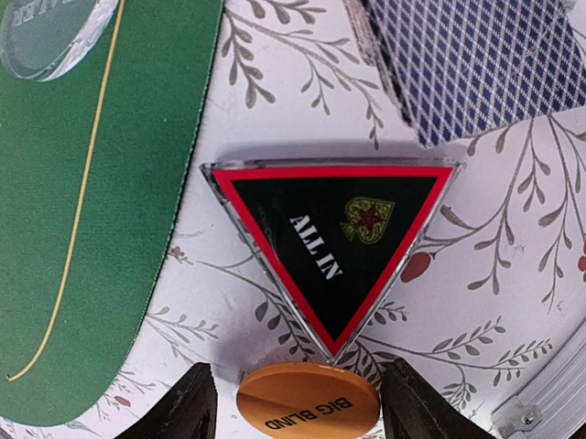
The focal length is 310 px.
What distance is the spot at [259, 333] from the camera at? Give it in mm. Roughly is fine. Leave out the unit.

94

Guess how far the spot at [564, 274] is from the lens. Give it in mm. Roughly is fine. Leave out the unit.

83

Estimate the distance between the camera and the spot at [249, 40]. Give it in mm. Roughly is fine. Leave out the unit.

79

Compute the depth of the spot at [273, 55] in camera coordinates. Give it in mm. Roughly is fine. Leave out the unit.

79

Camera-wise, the spot at [179, 273] or the spot at [414, 393], which is closer?

spot at [414, 393]

Give me the depth of the spot at [146, 333]. Give it in mm. Roughly is fine. Leave out the unit.

98

Compute the norm of the vector from the spot at [414, 393] to the spot at [146, 333]. Give it in mm. Roughly is fine. Leave out the unit.

89

